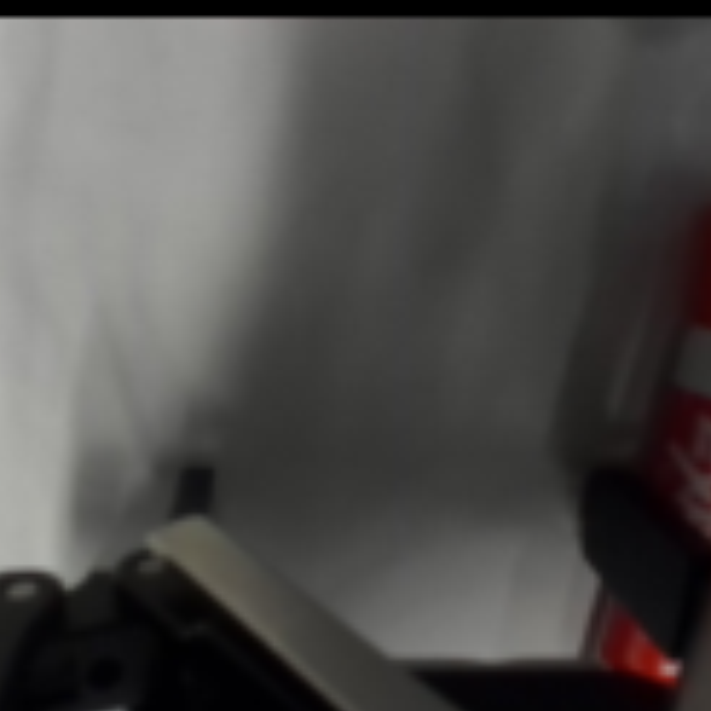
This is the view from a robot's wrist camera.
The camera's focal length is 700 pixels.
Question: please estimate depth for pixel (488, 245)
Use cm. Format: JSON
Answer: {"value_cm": 14.2}

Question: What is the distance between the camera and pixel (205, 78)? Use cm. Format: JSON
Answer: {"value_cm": 12.8}

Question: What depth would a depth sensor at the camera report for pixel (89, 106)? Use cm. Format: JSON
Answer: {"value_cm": 12.7}

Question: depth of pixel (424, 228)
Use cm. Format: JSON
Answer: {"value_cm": 14.0}

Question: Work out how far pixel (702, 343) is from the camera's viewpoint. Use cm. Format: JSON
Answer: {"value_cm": 14.2}

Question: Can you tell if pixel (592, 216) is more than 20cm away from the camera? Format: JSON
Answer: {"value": false}

